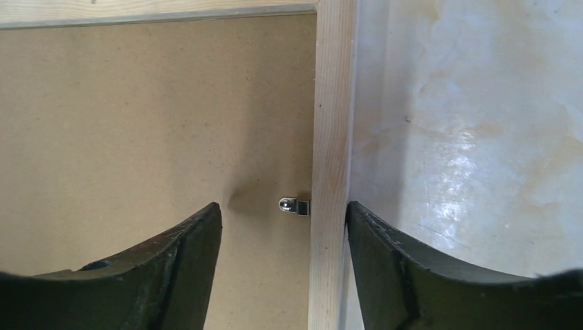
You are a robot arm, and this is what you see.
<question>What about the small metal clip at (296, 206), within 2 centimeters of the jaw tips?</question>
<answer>Yep.</answer>
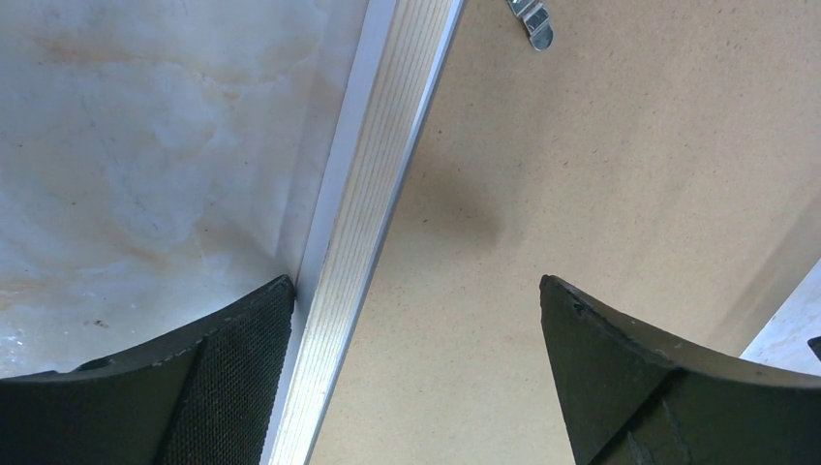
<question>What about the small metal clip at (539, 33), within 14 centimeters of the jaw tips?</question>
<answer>Yep.</answer>
